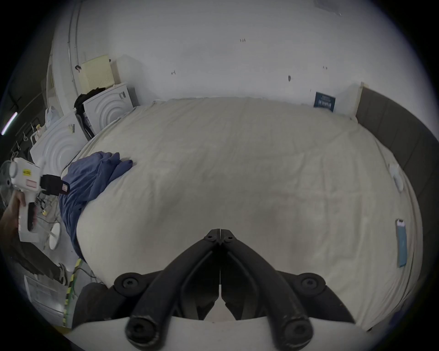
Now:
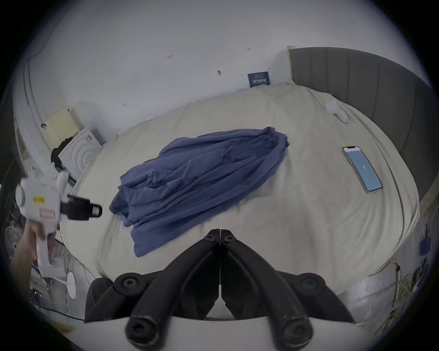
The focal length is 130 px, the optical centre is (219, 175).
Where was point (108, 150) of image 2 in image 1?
[141, 115]
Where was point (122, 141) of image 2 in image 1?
[160, 111]
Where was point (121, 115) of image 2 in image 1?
[165, 83]
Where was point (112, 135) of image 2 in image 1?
[149, 100]
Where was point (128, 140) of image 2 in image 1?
[168, 112]
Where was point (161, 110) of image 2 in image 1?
[212, 93]
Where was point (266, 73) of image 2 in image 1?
[333, 99]
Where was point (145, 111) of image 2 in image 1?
[194, 88]
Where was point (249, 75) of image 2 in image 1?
[317, 93]
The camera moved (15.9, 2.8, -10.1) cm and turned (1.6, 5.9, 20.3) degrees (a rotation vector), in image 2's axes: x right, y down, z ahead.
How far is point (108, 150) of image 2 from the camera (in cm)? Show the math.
Same point in image 1: (141, 115)
Lens distortion: too large to triangulate
Estimated depth ≈ 79.8 cm
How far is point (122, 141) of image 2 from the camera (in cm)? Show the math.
Same point in image 1: (160, 111)
Lens distortion: too large to triangulate
Estimated depth ≈ 79.4 cm
